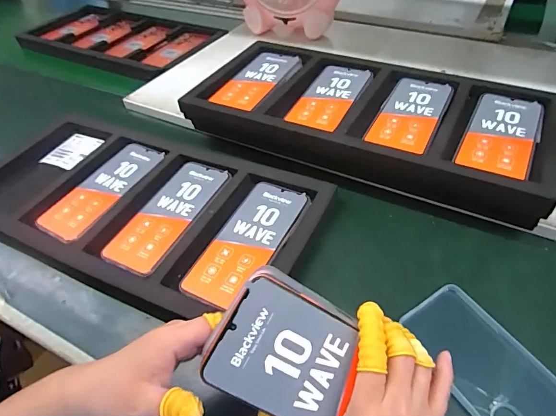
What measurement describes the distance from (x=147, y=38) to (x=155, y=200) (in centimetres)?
57.7

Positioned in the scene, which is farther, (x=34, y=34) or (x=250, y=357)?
(x=34, y=34)

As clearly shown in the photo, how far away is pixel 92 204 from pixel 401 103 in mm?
437

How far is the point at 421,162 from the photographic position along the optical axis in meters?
0.410

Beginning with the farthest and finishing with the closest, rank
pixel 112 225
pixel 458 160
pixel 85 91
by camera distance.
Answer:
pixel 85 91
pixel 112 225
pixel 458 160

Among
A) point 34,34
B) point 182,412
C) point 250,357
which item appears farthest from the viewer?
point 34,34

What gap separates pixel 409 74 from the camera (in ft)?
1.805

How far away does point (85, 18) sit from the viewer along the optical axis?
1.003 meters

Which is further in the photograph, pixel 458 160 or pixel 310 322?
pixel 458 160

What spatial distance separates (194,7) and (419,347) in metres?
1.094

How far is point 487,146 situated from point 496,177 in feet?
0.213

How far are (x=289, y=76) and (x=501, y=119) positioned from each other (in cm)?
30.9

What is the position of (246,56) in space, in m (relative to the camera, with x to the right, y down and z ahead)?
(-0.051, -0.257, 0.636)

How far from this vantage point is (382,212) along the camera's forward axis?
0.463 m

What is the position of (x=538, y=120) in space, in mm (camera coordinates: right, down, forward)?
(333, -111, 451)

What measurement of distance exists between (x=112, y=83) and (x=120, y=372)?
0.677 metres

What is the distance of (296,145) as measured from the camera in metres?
0.495

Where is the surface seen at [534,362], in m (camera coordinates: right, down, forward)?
(0.230, 0.138, 0.325)

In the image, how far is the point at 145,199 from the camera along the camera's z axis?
0.513m

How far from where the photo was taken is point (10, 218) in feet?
1.719

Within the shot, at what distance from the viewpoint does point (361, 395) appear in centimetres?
24.4

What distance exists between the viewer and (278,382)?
25.9 centimetres
